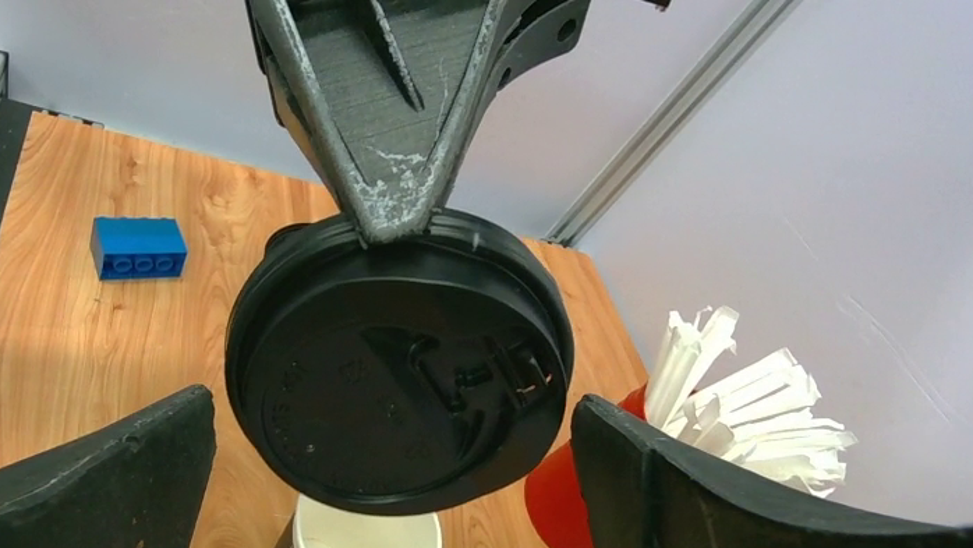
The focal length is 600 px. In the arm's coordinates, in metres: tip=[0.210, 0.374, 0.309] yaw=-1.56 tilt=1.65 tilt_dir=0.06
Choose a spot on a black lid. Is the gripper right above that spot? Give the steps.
Black lid: at (399, 349)
Where the gripper would land: (392, 403)
Gap right in the picture ≈ -0.008 m
Gap up in the picture ≈ -0.003 m
Picture right, in the arm's axes = (cos(yaw), sin(yaw)) = (cos(-1.56), sin(-1.56)) = (0.011, -1.000)
Picture up, in the arm's axes = (-sin(yaw), cos(yaw)) = (1.000, 0.011)
Move = gap right · picture right + gap up · picture up = -0.008 · (0.011, -1.000) + (-0.003) · (1.000, 0.011) = (-0.003, 0.008) m
Goal = tip + move = (0.210, 0.374) + (-0.003, 0.008) = (0.207, 0.382) m
Distance to move = √((-0.003)² + 0.008²) = 0.009 m
Lined up (within 0.02 m)? 0.009 < 0.02, so yes
